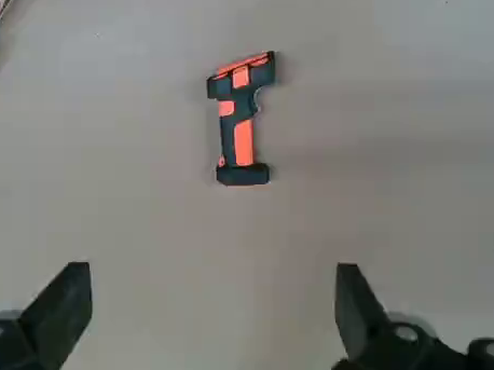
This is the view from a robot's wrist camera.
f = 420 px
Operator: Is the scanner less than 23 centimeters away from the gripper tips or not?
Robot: No.
